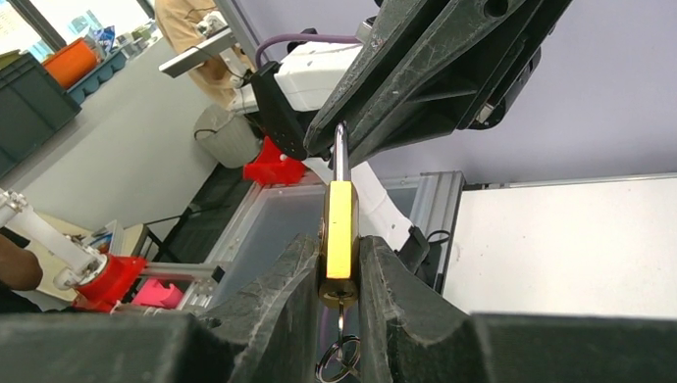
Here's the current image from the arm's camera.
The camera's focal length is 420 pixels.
### ok so point x=292, y=136 and point x=444, y=125, which one is further away from the camera in this shot
Point x=292, y=136.

### Please report the distance between the lens and point x=78, y=8. Answer in m.
2.46 m.

### Point x=180, y=160 and point x=22, y=87: which is further from the camera?
Point x=180, y=160.

### Are the camera and point x=112, y=15 separated by more than 5 m? Answer yes or no.
No.

